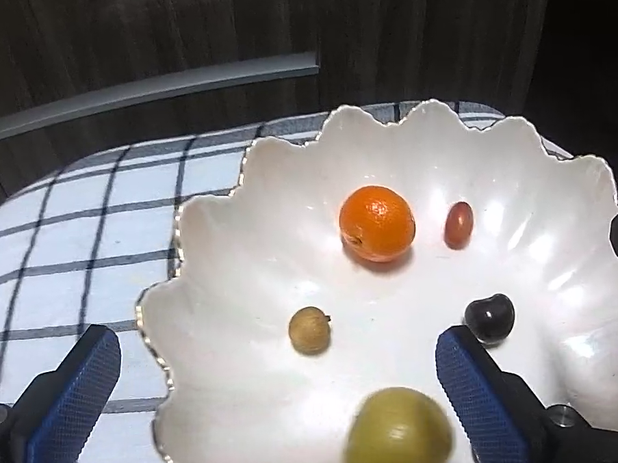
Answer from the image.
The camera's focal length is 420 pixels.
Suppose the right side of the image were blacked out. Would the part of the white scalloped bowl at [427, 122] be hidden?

yes

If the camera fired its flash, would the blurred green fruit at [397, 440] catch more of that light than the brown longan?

yes

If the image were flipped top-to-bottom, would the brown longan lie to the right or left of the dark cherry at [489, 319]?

left

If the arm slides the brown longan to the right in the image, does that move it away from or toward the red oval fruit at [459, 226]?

toward

